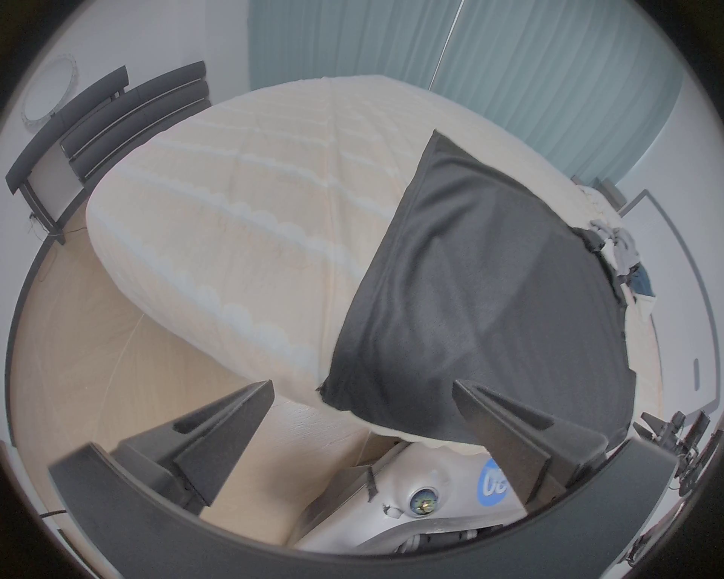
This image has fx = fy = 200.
how far point (370, 377) from point (446, 428)
(in cm)
Straight line: 6.5 cm.

distance point (453, 440) and point (291, 327)
(in cm)
Estimated: 13.5 cm.

Which is nearer to the camera, would you say: point (363, 216) or point (370, 377)?
Point (370, 377) is the nearer one.

What depth would a depth sensor at the camera report for point (522, 301)? (in cm)
15.6 cm from the camera.

What is the true 3D distance from point (330, 304) to point (522, 301)? (in cm)
Straight line: 17.9 cm.

Is point (330, 304) out past 7 cm from the camera? Yes or no?
yes

